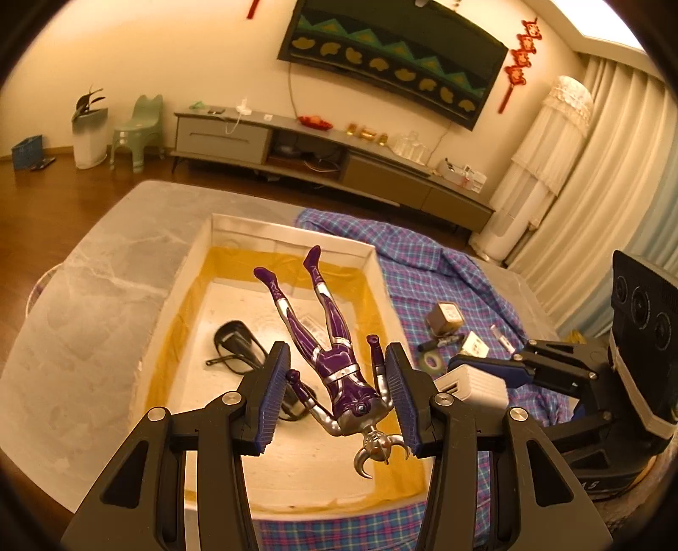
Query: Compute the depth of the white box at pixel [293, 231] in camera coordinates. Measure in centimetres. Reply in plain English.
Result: Around 32.1 cm.
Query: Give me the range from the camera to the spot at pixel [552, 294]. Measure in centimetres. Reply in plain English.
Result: Its depth is about 145.2 cm.
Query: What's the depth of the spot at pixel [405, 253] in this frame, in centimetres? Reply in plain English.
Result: The spot at pixel [405, 253] sits about 59.8 cm away.
